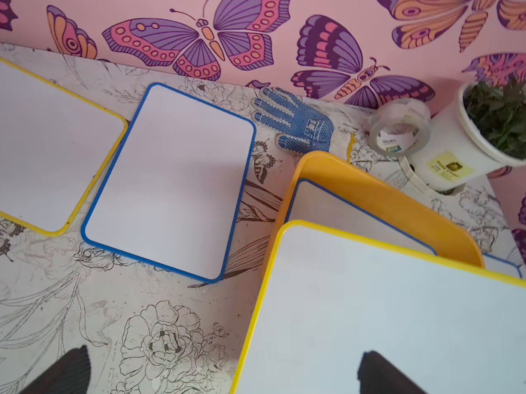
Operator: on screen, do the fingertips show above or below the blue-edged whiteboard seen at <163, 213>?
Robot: below
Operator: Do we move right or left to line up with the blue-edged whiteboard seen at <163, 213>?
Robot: left
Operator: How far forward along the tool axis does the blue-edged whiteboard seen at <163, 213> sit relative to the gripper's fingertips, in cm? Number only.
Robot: 31.3
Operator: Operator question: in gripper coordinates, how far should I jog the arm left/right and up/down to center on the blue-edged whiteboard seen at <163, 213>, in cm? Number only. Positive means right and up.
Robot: [-9.5, -10.8]
